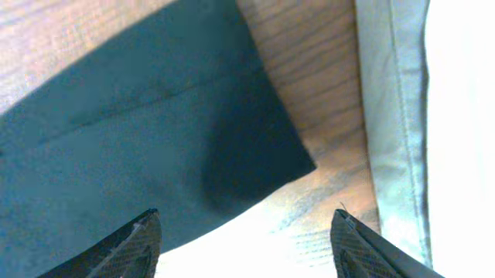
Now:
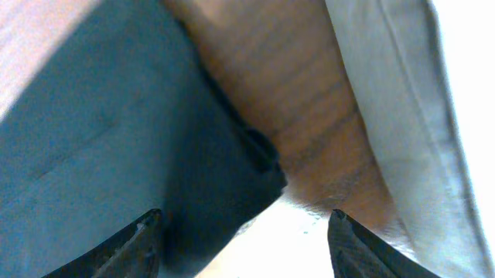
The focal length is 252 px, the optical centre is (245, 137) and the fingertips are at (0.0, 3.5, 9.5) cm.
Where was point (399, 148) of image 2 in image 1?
[388, 158]
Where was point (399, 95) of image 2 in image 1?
[395, 122]
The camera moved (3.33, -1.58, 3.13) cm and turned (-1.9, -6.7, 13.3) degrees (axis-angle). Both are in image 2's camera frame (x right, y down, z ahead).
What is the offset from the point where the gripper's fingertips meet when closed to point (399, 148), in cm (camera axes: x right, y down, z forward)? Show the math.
Same point in image 1: (388, 158)
Lens distortion: small
Without the rotation = (388, 158) rotated by (1.9, 6.7, -13.3) degrees = (430, 111)
Parallax in y = 111 - 148 = -37 px
Pixels from centre = 111 - 137 = -26 px
Depth = (focal length × move down - pixels from centre × move ahead) / parallax = (252 × (-1.58) - (-26) × 3.13) / (-37) = (-398.16 - (-81.38)) / (-37) = -316.78 / (-37) = 8.6 cm
Right of the camera = (x - centre x) × depth / focal length = (399 - 245) × 8.6 / 252 = 5.3 cm
Down from the camera = (y - centre y) × depth / focal length = (148 - 137) × 8.6 / 252 = 0.4 cm
From the fingertips = (right, down, depth) - fingertips = (5.3, 0.4, 8.6) - (0.0, 3.5, 9.5) = (5.3, -3.1, -0.9) cm
Between the fingers? no
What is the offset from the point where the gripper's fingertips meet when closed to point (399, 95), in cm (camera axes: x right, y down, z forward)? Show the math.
Same point in image 1: (395, 122)
Lens distortion: small
Without the rotation = (395, 122) rotated by (1.9, 6.7, -13.3) degrees = (429, 71)
Parallax in x = 429 - 399 = 30 px
Pixels from centre = 429 - 245 = 184 px
Depth = (focal length × move right - pixels from centre × move ahead) / parallax = (252 × 3.33 - 184 × 3.13) / 30 = (839.16 - 575.92) / 30 = 263.24 / 30 = 8.8 cm
Right of the camera = (x - centre x) × depth / focal length = (399 - 245) × 8.8 / 252 = 5.4 cm
Down from the camera = (y - centre y) × depth / focal length = (95 - 137) × 8.8 / 252 = -1.5 cm
From the fingertips = (right, down, depth) - fingertips = (5.4, -1.5, 8.8) - (0.0, 3.5, 9.5) = (5.4, -5.0, -0.7) cm
Between the fingers? no
